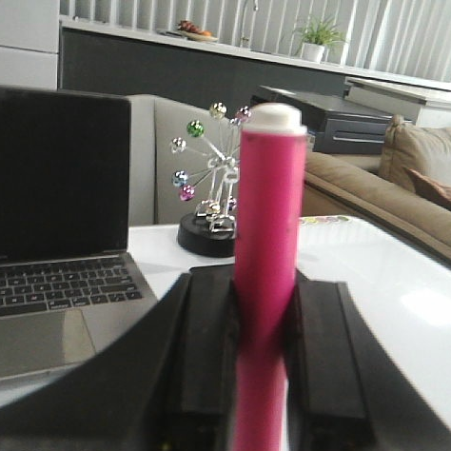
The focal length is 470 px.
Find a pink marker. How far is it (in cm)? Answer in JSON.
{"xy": [273, 138], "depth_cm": 9.4}
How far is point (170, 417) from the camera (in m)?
0.07
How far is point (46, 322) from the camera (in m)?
0.47
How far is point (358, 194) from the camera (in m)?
1.49
